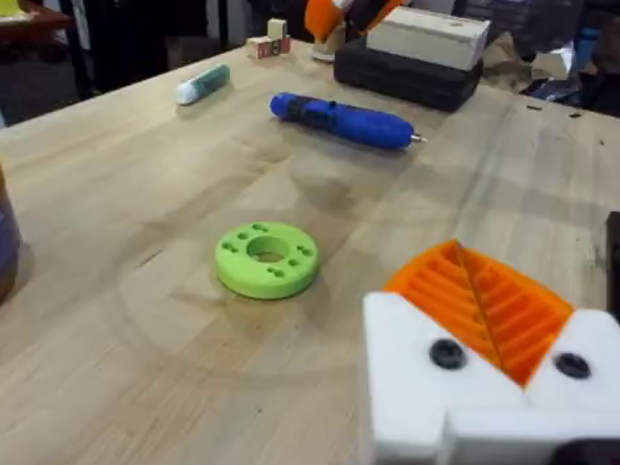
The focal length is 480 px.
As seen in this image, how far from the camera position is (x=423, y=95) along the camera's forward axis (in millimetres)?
782

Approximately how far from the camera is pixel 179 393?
1.056ft

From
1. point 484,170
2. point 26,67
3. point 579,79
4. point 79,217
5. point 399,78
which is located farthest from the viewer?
point 26,67

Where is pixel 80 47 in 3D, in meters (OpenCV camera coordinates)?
(-1.171, -0.946, 2.549)

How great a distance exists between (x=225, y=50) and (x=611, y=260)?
2560mm

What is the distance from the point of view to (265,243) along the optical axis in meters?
0.44

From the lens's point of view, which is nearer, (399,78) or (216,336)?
(216,336)

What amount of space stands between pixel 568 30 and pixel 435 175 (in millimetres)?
1321

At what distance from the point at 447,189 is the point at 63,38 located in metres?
3.57

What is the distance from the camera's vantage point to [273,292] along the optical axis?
39.1 cm

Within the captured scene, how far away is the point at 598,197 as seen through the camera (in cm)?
58.7

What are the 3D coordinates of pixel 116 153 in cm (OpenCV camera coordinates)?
(-22.8, -9.4, 58.4)

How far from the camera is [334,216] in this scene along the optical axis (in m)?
0.51

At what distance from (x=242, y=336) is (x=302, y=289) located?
71 mm

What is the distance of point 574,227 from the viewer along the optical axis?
52.4 cm

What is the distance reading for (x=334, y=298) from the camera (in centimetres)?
40.4

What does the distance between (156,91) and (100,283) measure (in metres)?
0.44

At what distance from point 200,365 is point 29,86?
325.5 cm

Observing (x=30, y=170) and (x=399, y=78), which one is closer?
(x=30, y=170)

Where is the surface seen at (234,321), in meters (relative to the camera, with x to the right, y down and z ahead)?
(-0.058, 0.069, 0.376)

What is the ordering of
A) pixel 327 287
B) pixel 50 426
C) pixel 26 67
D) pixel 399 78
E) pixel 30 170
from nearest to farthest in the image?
pixel 50 426
pixel 327 287
pixel 30 170
pixel 399 78
pixel 26 67

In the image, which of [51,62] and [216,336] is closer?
[216,336]

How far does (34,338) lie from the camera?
353 millimetres
